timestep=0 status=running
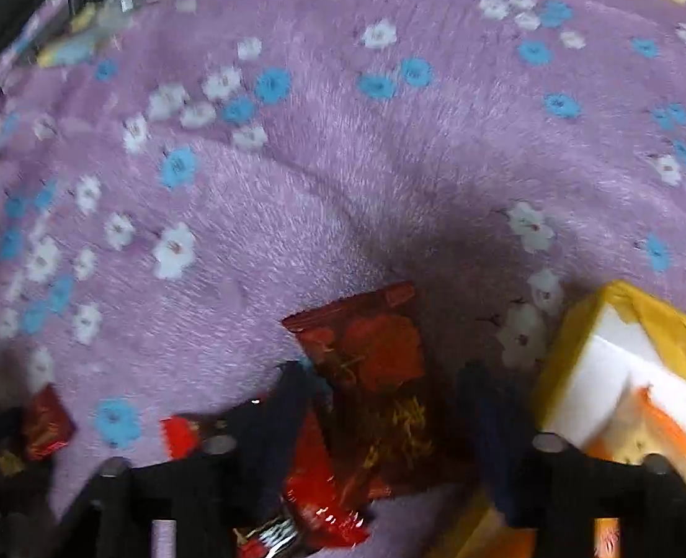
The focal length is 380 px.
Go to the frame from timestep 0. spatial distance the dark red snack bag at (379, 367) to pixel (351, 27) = 20.2 centimeters.
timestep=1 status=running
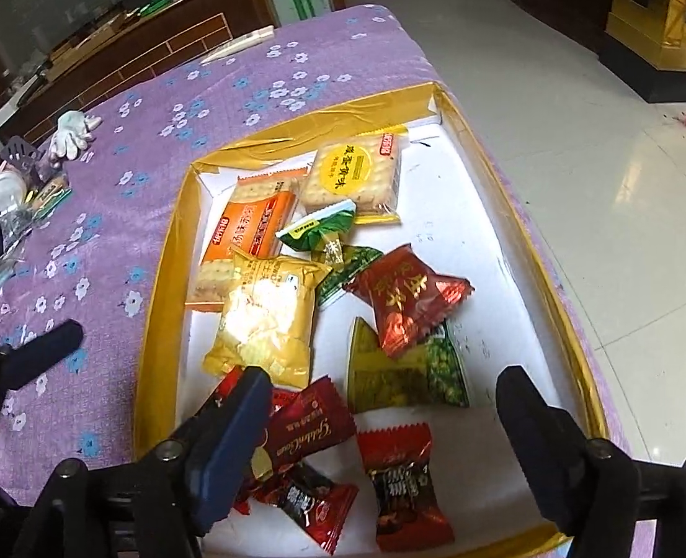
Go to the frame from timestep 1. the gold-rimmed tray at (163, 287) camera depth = 25.3 centimeters.
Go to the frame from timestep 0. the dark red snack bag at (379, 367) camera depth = 12.0 centimeters.
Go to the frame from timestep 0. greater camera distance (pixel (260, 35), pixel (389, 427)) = Pixel (260, 35).
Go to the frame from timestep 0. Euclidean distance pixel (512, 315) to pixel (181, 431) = 14.1 centimeters.
